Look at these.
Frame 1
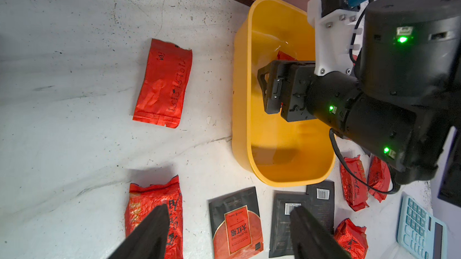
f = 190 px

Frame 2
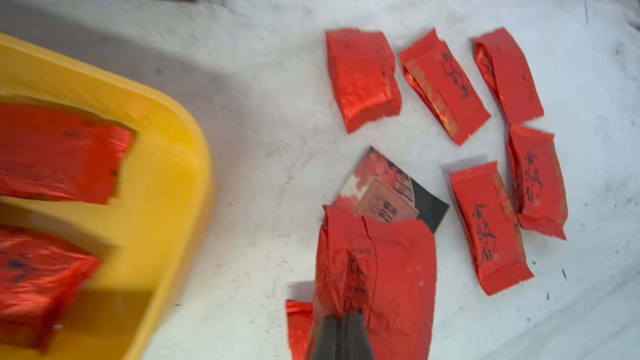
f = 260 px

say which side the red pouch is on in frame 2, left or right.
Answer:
right
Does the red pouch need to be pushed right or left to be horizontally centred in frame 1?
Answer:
right
